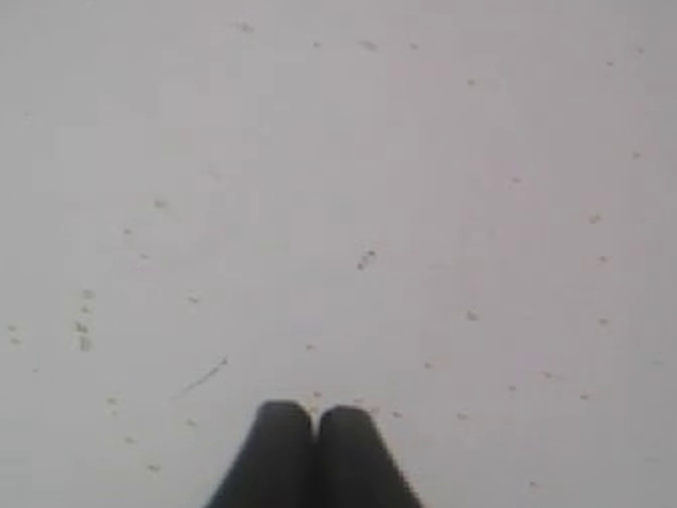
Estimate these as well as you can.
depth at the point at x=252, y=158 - 34.0 centimeters
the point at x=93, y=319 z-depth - 33.2 centimeters
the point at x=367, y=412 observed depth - 33.0 centimeters
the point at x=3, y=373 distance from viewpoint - 32.9 centimeters
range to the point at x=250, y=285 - 33.5 centimeters
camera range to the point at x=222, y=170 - 34.0 centimeters
